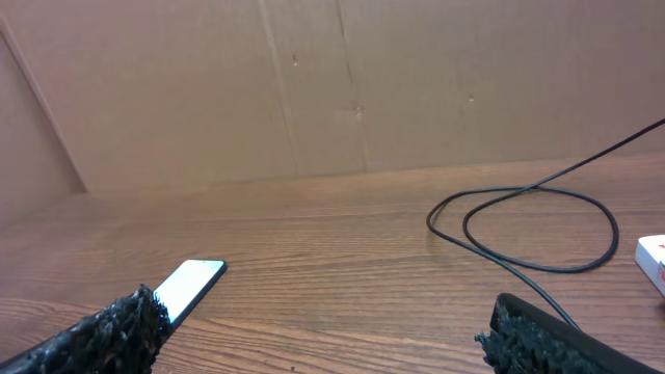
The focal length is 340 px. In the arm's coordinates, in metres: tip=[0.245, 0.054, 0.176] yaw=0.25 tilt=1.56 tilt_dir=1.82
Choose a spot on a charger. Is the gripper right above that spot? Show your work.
Charger: pixel (530, 222)
Going straight down, the gripper lands: below the picture
Error right in the picture: about 0.211 m
Error up in the picture: about 0.281 m
Picture right, in the arm's axes = (cos(yaw), sin(yaw)) = (cos(0.25), sin(0.25)) = (0.969, 0.247)
Picture up, in the arm's axes = (-sin(yaw), cos(yaw)) = (-0.247, 0.969)
Move = error right * picture right + error up * picture up = 0.211 * (0.969, 0.247) + 0.281 * (-0.247, 0.969) = (0.135, 0.324) m
Goal = tip + move = (0.245, 0.054) + (0.135, 0.324) = (0.380, 0.378) m
Distance to move = sqrt(0.135^2 + 0.324^2) = 0.351 m
Lined up (within 0.02 m)? 0.351 >= 0.02, so no
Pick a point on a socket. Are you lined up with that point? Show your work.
Socket: pixel (654, 261)
Going straight down, the gripper lands: below the picture
Error right in the picture: about 0.254 m
Error up in the picture: about 0.166 m
Picture right, in the arm's axes = (cos(yaw), sin(yaw)) = (cos(0.25), sin(0.25)) = (0.969, 0.247)
Picture up, in the arm's axes = (-sin(yaw), cos(yaw)) = (-0.247, 0.969)
Move = error right * picture right + error up * picture up = 0.254 * (0.969, 0.247) + 0.166 * (-0.247, 0.969) = (0.205, 0.224) m
Goal = tip + move = (0.245, 0.054) + (0.205, 0.224) = (0.450, 0.278) m
Distance to move = sqrt(0.205^2 + 0.224^2) = 0.304 m
Lined up (within 0.02 m)? 0.304 >= 0.02, so no
